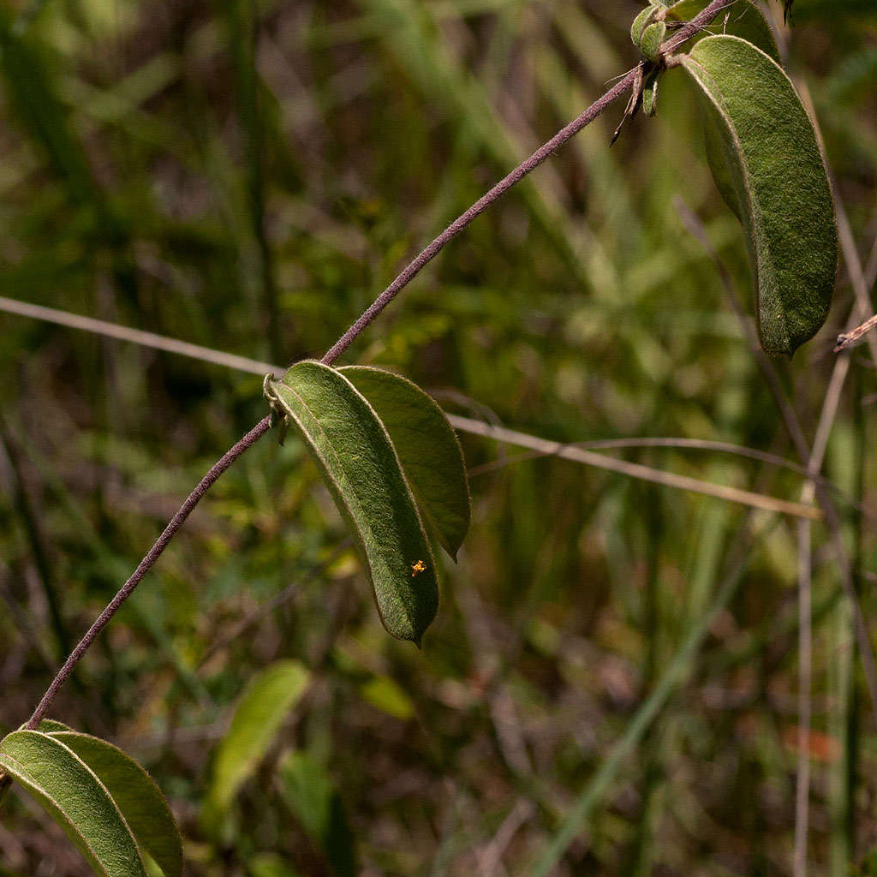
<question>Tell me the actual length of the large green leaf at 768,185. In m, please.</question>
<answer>Roughly 0.055 metres.</answer>
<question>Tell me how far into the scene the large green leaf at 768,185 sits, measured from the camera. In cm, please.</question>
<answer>I'd say 28.0 centimetres.</answer>
